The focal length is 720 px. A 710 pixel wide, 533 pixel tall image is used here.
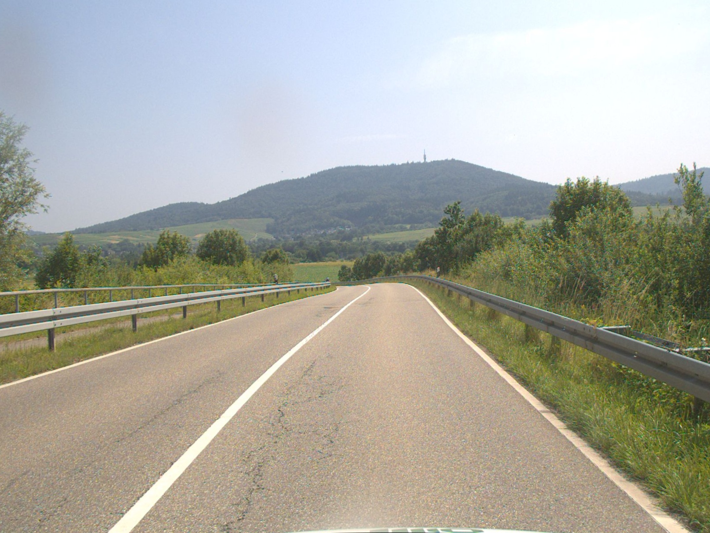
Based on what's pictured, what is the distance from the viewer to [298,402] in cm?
746

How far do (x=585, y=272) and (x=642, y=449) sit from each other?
11524 mm

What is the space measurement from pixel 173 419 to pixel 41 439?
1143mm

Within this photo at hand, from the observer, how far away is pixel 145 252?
45508mm

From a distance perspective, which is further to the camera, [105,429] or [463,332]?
[463,332]

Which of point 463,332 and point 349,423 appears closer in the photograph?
point 349,423

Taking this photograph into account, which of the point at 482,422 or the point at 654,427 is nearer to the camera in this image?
the point at 654,427

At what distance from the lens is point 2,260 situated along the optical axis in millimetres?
27196

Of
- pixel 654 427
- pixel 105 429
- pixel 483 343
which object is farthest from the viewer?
pixel 483 343

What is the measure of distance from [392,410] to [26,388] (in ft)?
14.5

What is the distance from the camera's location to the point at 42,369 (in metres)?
10.2

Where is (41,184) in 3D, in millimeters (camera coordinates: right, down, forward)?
(-12159, -3026, 28409)

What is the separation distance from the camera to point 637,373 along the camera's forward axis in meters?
7.77

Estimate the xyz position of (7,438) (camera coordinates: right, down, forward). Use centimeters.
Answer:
(-290, 137, 614)

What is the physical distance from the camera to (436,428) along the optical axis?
639 cm

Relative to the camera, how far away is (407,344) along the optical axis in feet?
41.3

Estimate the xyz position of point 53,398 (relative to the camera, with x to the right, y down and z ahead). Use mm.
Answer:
(-3234, 1344, 7860)

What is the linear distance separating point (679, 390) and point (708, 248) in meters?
7.45

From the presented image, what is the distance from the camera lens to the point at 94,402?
7674 mm

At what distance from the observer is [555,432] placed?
6.11 metres

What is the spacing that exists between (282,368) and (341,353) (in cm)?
171

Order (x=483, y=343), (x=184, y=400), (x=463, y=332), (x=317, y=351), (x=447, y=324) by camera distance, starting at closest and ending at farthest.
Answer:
(x=184, y=400) < (x=317, y=351) < (x=483, y=343) < (x=463, y=332) < (x=447, y=324)

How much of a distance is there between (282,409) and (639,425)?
3.40m
